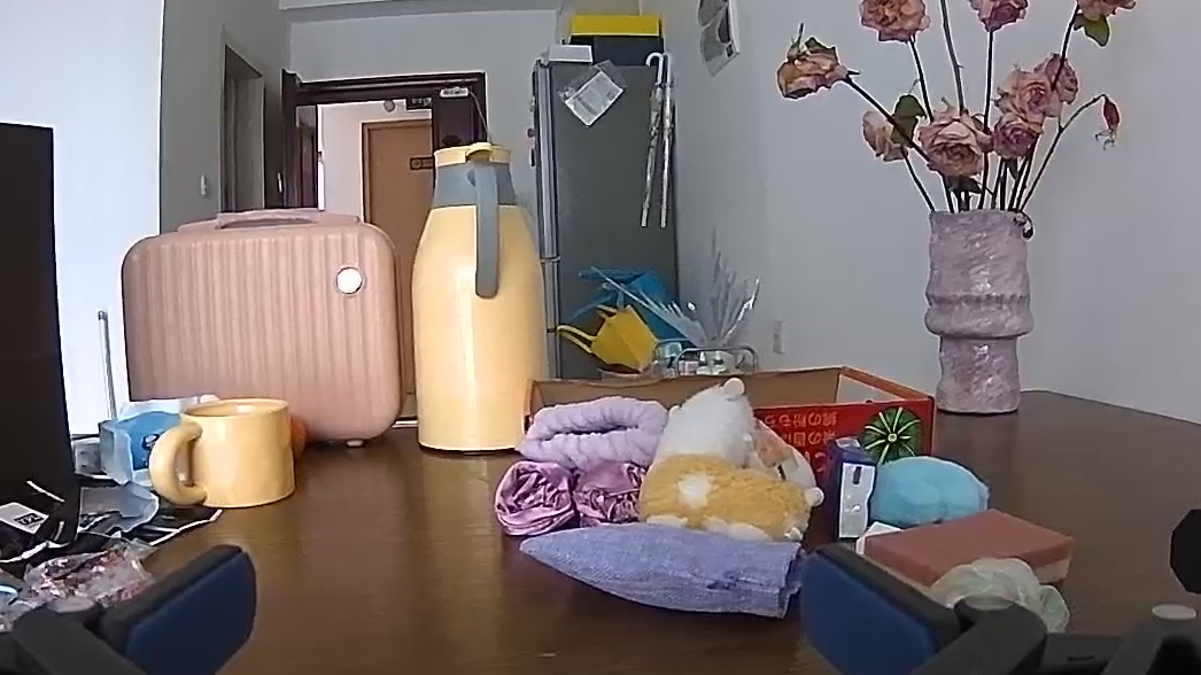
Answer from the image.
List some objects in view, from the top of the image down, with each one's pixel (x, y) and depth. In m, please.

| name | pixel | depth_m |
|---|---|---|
| flower vase | [978, 287] | 0.905 |
| yellow thermos jug | [478, 304] | 0.846 |
| pink suitcase | [299, 308] | 0.875 |
| red cardboard box | [775, 390] | 0.857 |
| purple scrunchie | [618, 428] | 0.581 |
| yellow mug | [226, 452] | 0.660 |
| plush toy | [707, 472] | 0.497 |
| purple scrunchie | [605, 493] | 0.555 |
| purple scrunchie | [533, 498] | 0.570 |
| brown rectangular box | [920, 556] | 0.392 |
| purple cloth pouch | [645, 564] | 0.423 |

